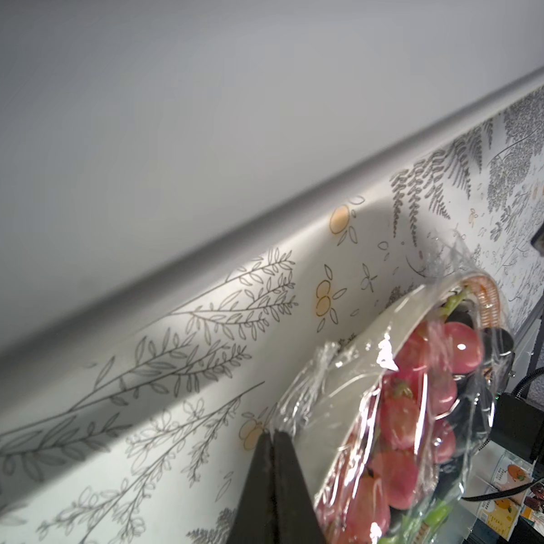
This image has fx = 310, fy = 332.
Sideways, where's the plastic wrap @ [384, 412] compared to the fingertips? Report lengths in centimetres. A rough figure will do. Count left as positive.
-5
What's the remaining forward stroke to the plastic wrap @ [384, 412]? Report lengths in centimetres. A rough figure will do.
3
